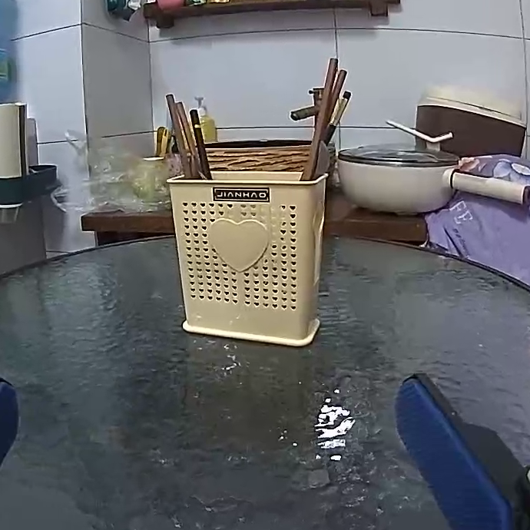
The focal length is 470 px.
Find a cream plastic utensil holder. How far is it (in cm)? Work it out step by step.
Location: (246, 228)
Endpoints: (177, 253), (320, 260)
Size in the image = √((320 − 177)² + (260 − 253)²) = 143 px
Real size ≈ 13.7 cm
Depth = focal length × real size / size in the image = 470 × 13.7 / 143 = 45.0 cm
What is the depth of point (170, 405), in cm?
35.5
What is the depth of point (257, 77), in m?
1.372
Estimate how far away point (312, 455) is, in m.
0.285
